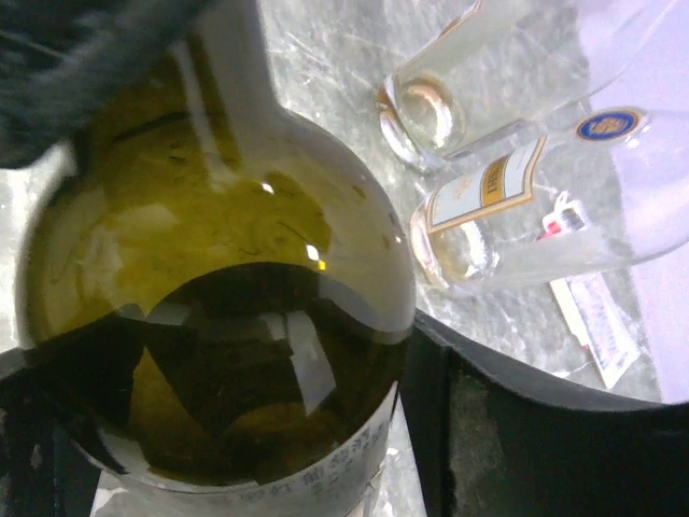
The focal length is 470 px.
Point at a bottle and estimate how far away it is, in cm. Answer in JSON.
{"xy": [601, 196], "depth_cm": 24.3}
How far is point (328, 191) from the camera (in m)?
0.085
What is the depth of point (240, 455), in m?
0.087
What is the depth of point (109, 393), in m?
0.085
